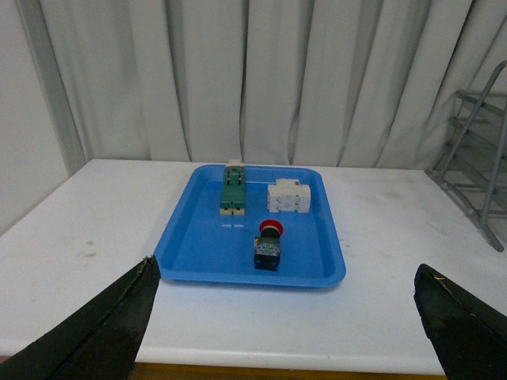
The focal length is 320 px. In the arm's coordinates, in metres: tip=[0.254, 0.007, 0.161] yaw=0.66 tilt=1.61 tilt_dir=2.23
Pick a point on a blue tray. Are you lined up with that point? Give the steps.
Blue tray: pixel (204, 245)
Going straight down, the gripper lands: below the picture
Offset right in the picture ≈ -0.078 m
Offset up in the picture ≈ 0.324 m
Picture right, in the arm's axes = (cos(yaw), sin(yaw)) = (cos(0.66), sin(0.66)) = (0.790, 0.613)
Picture up, in the arm's axes = (-sin(yaw), cos(yaw)) = (-0.613, 0.790)
Move = offset right · picture right + offset up · picture up = -0.078 · (0.790, 0.613) + 0.324 · (-0.613, 0.790) = (-0.260, 0.208) m
Target = tip + move = (0.254, 0.007) + (-0.260, 0.208) = (-0.006, 0.215) m
Distance to move = √((-0.260)² + 0.208²) = 0.333 m
Lined up (within 0.02 m)? 0.333 ≥ 0.02, so no
